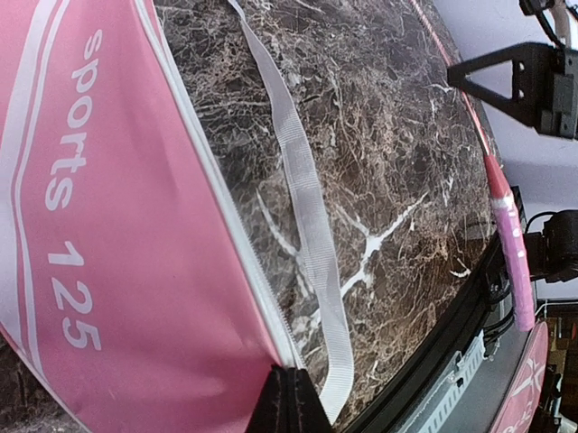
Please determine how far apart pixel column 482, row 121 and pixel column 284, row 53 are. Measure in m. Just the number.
0.404
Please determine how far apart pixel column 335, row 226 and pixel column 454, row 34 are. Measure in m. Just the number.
0.527
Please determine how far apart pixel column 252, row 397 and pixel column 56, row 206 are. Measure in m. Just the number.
0.115
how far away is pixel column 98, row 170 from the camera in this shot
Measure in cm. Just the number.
11.9
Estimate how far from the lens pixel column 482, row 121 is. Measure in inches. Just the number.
16.8
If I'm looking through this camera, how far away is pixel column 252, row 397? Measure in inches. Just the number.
4.2
